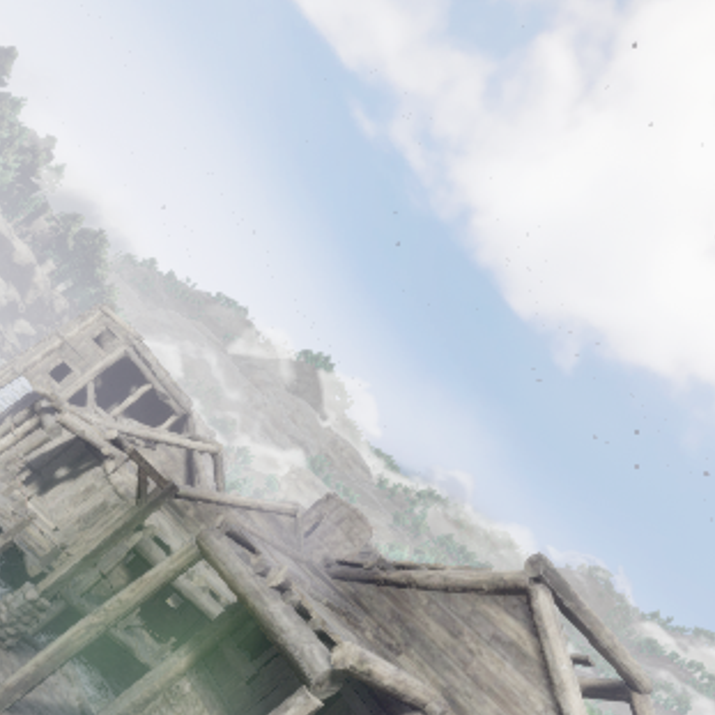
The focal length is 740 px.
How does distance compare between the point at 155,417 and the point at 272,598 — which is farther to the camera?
the point at 155,417

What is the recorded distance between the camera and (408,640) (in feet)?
40.6

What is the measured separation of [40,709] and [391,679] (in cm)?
793

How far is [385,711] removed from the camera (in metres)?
11.4

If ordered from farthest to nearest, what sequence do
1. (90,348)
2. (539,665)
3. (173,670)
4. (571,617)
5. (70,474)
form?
(90,348)
(70,474)
(173,670)
(571,617)
(539,665)

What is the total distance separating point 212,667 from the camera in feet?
45.1

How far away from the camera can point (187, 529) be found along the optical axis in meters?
23.2

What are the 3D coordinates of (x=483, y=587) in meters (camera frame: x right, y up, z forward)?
(2.18, -3.97, 12.09)

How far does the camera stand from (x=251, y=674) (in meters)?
13.0

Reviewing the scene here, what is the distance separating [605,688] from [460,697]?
498 cm

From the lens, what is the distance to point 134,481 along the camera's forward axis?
2348 cm

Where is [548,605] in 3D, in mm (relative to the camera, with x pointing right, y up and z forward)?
(3070, -3999, 11200)

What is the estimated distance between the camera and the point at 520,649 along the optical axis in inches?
436

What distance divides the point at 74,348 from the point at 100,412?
22.6 feet

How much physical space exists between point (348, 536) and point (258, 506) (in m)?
18.3

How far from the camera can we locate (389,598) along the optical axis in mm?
13206

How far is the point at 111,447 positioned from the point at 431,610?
17.2 meters

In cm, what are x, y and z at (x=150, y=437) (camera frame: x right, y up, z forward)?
(-883, -364, 3179)

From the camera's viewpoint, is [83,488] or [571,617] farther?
[83,488]

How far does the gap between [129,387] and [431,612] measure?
33234mm

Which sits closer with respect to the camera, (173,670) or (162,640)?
(173,670)

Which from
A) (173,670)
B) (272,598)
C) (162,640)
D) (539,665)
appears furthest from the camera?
(162,640)

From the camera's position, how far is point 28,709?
13.5m
